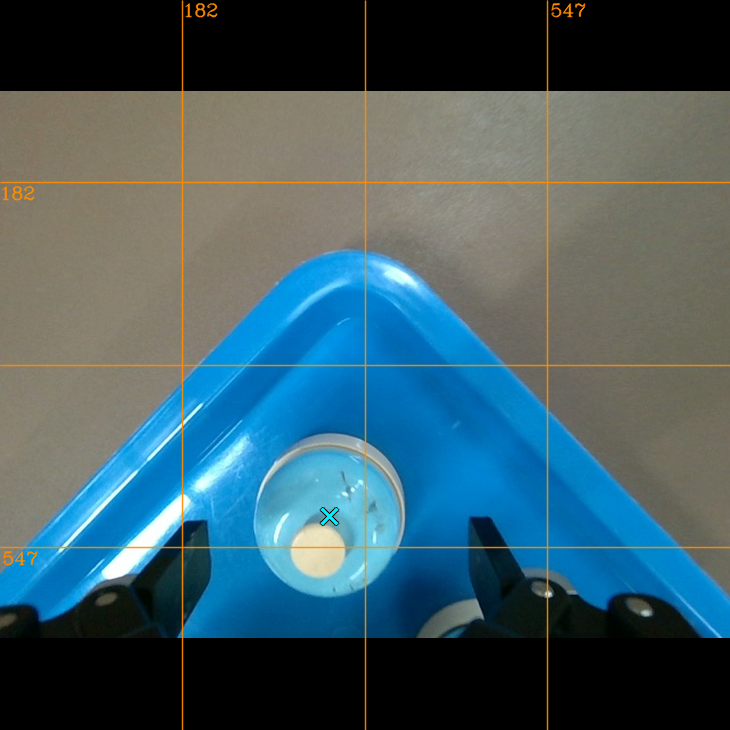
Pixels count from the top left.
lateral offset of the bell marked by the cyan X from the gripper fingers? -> 0.3 cm left.
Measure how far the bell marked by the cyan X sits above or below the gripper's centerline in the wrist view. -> 0.6 cm up.
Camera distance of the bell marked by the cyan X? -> 16.0 cm.
